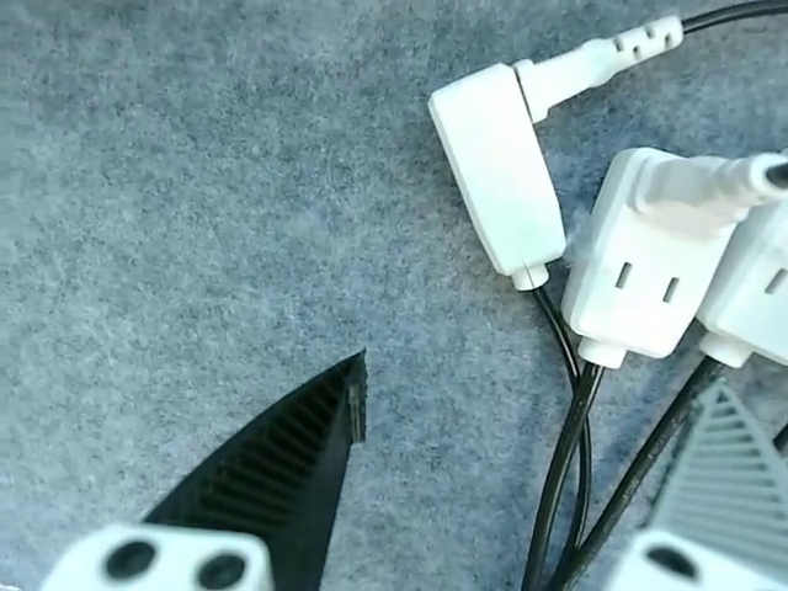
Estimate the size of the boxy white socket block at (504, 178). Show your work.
Physical size ≈ 5.9 cm
Opposite edges: (466, 77), (544, 283)
Apparent size = √((544 - 466)² + (283 - 77)²) = 220 px
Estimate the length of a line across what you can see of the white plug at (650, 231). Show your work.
Physical size ≈ 3.5 cm
Opposite edges: (600, 194), (711, 277)
Apparent size = √((711 - 600)² + (277 - 194)²) = 139 px
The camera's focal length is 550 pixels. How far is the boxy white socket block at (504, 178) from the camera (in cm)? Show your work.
Distance = focal length · physical size / apparent size = 550 · 5.9 / 220 = 14.8 cm
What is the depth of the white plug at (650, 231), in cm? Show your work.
Distance = focal length · physical size / apparent size = 550 · 3.5 / 139 = 13.8 cm
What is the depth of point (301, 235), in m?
0.188
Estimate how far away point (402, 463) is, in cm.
19.9
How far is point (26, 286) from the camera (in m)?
0.211
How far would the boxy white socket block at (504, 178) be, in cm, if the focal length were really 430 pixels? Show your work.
Distance = focal length · physical size / apparent size = 430 · 5.9 / 220 = 11.5 cm
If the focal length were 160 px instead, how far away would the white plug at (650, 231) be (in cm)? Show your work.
Distance = focal length · physical size / apparent size = 160 · 3.5 / 139 = 4.0 cm
